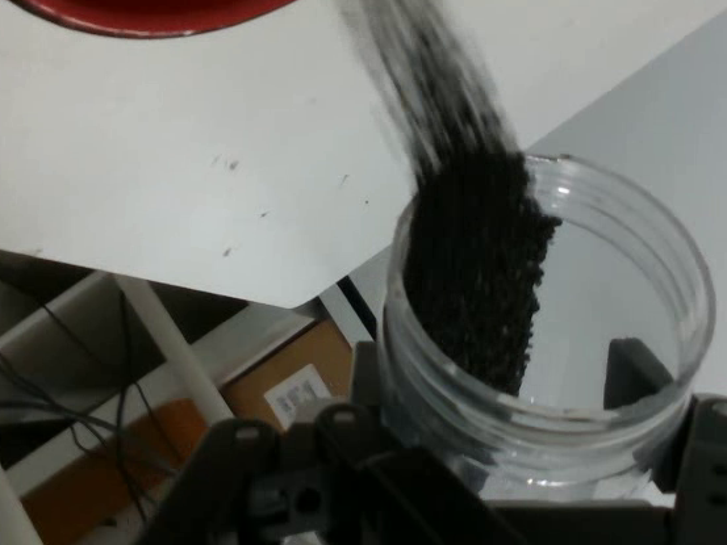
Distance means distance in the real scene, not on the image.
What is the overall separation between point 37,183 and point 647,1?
19.65 inches

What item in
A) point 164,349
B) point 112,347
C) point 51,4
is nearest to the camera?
point 51,4

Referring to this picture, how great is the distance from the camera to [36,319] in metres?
1.29

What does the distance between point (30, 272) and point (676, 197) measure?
114.3cm

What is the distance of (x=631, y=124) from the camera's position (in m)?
1.09

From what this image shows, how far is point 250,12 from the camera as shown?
0.25 m

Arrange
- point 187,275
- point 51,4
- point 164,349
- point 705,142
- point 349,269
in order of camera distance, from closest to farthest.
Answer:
point 51,4
point 187,275
point 349,269
point 705,142
point 164,349

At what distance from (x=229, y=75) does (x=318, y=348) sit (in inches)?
39.09

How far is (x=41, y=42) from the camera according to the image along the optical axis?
0.29 metres

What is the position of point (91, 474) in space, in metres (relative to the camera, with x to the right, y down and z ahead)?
(-0.423, 0.316, 1.256)

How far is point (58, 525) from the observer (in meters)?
1.27

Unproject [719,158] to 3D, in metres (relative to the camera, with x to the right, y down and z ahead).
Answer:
(0.479, -0.154, 1.069)

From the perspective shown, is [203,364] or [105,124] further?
[203,364]

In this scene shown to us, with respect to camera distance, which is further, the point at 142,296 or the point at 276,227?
the point at 142,296

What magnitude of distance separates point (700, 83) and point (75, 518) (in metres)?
1.12

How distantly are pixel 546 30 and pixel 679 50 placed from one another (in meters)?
0.60

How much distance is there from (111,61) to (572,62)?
1.467 ft

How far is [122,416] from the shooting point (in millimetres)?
1242

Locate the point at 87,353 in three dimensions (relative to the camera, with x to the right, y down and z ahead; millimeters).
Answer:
(-472, 140, 1380)

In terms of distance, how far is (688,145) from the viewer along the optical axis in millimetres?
1076

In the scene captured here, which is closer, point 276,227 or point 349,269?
point 276,227

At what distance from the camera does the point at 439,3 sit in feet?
1.45

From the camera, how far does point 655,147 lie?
1086 millimetres
